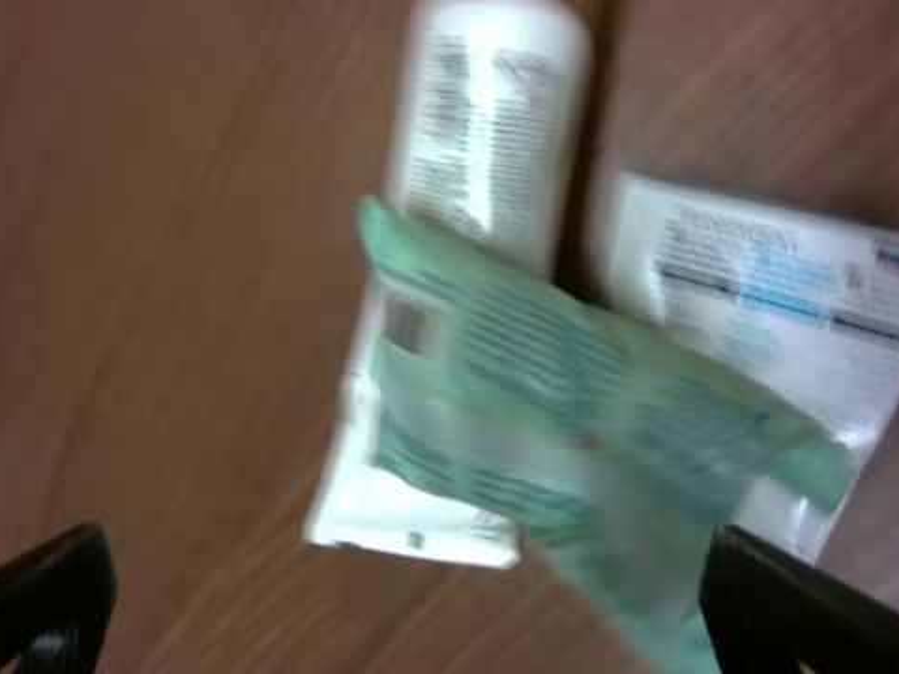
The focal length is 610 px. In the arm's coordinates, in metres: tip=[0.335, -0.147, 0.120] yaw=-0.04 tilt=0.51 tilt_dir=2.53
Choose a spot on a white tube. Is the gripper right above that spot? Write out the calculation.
White tube: pixel (495, 75)
Spot straight below the gripper: (525, 425)
Gap right in the image: about -0.015 m
Gap up in the image: about 0.092 m
Image right, in the arm's axes = (cos(yaw), sin(yaw)) = (cos(-0.04), sin(-0.04)) = (0.999, -0.040)
Image up, in the arm's axes = (-sin(yaw), cos(yaw)) = (0.040, 0.999)
Move = gap right * image right + gap up * image up = -0.015 * (0.999, -0.040) + 0.092 * (0.040, 0.999) = (-0.011, 0.093) m
Target = tip + move = (0.335, -0.147) + (-0.011, 0.093) = (0.324, -0.054) m
Length of the move = sqrt((-0.011)^2 + 0.093^2) = 0.094 m
Lined up (within 0.02 m)? 0.094 >= 0.02, so no
